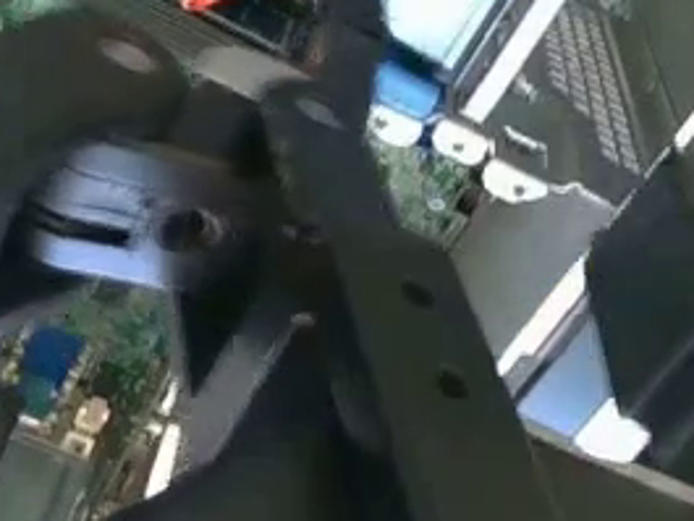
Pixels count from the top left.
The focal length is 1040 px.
- Report the depth value at the spot at pixel column 417, row 276. Use cm. No need to be exact. Write numbers in words.
- nine centimetres
- What's the depth of the spot at pixel column 187, row 260 in this frame? Use cm. No need to be exact. Write numbers in words.
- ten centimetres
- Say the depth of the spot at pixel column 281, row 27. Use cm. No need to be exact. Write numbers in words.
- thirty-six centimetres
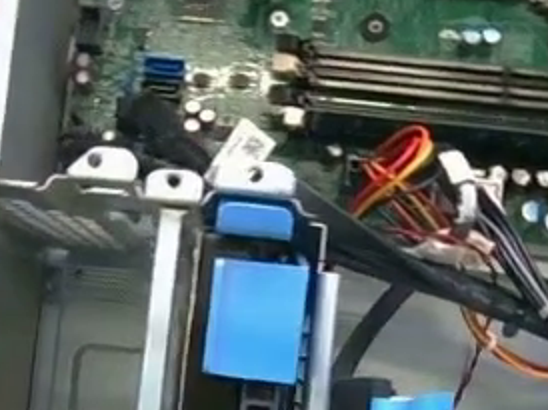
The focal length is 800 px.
- Report the depth value at the spot at pixel column 443, row 329. Use cm. No need to be exact. Write numbers in words.
- thirty-four centimetres
- What's the depth of the spot at pixel column 171, row 197 in this frame? Use cm. No need to be exact. Write numbers in words.
- eighteen centimetres
- Say the depth of the spot at pixel column 165, row 309. Use cm. No need to be exact. Write numbers in words.
- eighteen centimetres
